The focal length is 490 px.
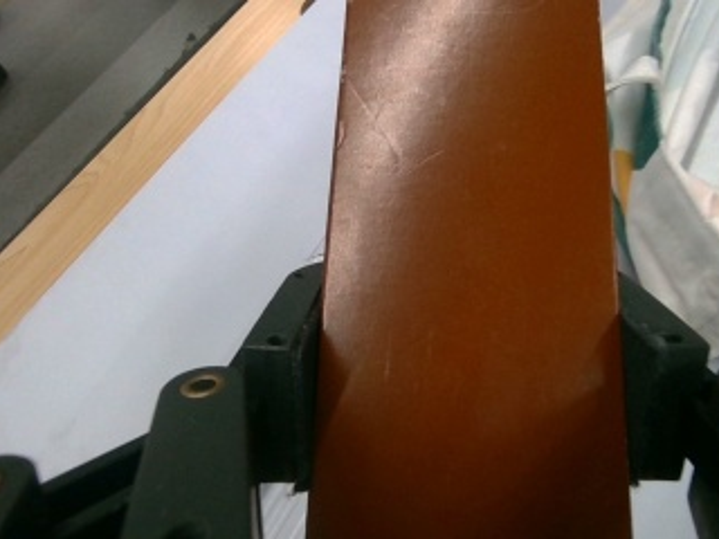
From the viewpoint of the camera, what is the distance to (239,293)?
33.0cm

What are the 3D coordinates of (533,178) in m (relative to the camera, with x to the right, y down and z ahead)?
(0.030, -0.016, 0.081)

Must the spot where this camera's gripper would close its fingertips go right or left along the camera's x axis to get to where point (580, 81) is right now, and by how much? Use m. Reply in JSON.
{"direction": "right", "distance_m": 0.020}

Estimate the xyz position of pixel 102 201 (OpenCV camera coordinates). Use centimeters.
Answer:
(-20.9, -5.6, 41.7)

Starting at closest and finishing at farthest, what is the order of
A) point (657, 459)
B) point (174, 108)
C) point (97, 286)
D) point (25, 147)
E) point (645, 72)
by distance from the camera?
1. point (657, 459)
2. point (645, 72)
3. point (97, 286)
4. point (174, 108)
5. point (25, 147)

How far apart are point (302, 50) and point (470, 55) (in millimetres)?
363

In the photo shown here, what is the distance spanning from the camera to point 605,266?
3.04 inches

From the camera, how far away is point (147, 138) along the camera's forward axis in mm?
437

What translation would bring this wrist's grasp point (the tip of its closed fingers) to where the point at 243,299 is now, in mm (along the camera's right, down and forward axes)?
(-94, 12, 214)

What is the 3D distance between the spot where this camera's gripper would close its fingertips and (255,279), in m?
0.236

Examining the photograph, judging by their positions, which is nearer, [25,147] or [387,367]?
[387,367]

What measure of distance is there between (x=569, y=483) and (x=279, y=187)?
0.315 meters

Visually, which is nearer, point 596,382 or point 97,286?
point 596,382

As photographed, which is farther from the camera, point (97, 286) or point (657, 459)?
point (97, 286)

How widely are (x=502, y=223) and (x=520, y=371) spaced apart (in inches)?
0.97

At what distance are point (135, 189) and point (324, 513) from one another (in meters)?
0.394

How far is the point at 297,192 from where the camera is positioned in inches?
13.89

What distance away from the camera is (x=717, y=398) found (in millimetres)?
61

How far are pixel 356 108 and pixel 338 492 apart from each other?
6.5 cm

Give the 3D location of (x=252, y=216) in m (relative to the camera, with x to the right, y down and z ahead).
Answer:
(-0.075, -0.037, 0.353)

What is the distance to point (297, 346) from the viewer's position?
74 mm

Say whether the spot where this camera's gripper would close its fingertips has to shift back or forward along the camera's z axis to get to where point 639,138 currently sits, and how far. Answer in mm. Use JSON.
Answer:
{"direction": "forward", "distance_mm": 126}

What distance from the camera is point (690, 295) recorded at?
0.205m

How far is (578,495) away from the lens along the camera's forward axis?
0.231 feet

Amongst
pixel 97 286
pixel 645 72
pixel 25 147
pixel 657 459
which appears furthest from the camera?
pixel 25 147

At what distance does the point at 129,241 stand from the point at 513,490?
35.8cm

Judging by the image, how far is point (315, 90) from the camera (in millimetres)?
390
